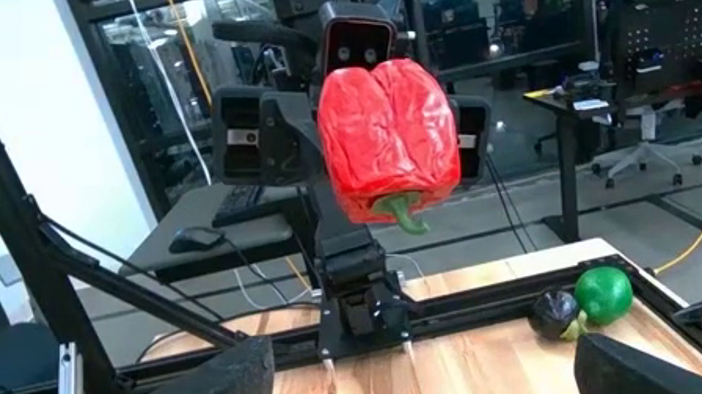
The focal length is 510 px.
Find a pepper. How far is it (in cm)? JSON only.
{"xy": [385, 116], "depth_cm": 25.1}
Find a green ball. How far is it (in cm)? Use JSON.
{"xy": [602, 292], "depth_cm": 60.8}
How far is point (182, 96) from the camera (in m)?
3.405
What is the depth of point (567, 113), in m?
2.328
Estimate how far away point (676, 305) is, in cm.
60.8
